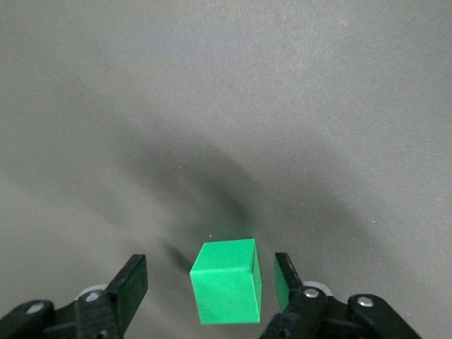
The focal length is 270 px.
[request] Distance and direction, both horizontal and vertical, from the gripper's aim to the green cube located at (224, 275)? In mm, please.
[reply] Roughly 9 millimeters to the right and 10 millimeters up.
